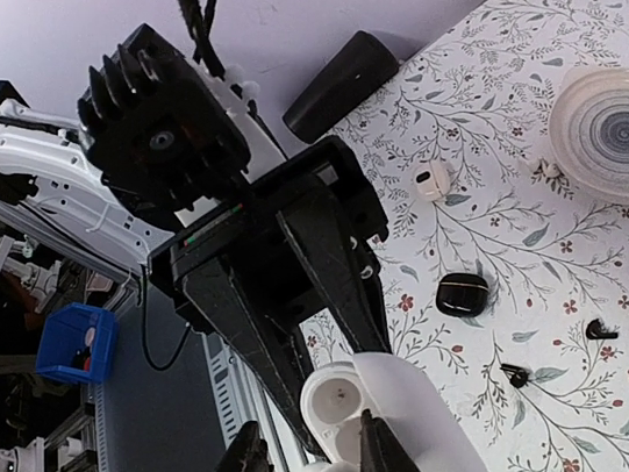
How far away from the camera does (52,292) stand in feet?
3.75

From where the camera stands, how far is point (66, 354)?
818mm

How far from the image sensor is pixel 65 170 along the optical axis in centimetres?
27.7

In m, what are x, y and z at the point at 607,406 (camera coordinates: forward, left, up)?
(0.253, -0.250, -0.145)

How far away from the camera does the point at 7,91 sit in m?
0.31

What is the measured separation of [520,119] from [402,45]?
329 millimetres

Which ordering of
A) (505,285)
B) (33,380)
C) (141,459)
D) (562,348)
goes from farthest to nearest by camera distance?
(33,380) → (141,459) → (505,285) → (562,348)

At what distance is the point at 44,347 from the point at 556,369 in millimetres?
1005

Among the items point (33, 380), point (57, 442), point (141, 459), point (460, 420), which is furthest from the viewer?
point (33, 380)

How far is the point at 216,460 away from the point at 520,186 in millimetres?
514

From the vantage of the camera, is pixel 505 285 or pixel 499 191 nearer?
pixel 505 285

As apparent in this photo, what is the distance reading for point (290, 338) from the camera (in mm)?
164

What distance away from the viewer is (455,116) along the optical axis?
19.91 inches

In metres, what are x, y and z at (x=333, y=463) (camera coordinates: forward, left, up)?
(0.098, -0.005, -0.063)

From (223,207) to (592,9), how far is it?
0.62 m

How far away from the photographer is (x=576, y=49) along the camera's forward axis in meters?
0.42

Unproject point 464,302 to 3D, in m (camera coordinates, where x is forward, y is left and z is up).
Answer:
(0.366, -0.147, -0.065)

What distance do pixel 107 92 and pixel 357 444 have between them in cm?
11.3

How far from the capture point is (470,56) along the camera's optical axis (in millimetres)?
539

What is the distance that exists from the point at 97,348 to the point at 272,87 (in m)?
0.61

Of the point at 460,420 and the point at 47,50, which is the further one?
the point at 47,50

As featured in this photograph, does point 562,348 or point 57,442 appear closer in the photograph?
point 562,348

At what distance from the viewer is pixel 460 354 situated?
36.1cm
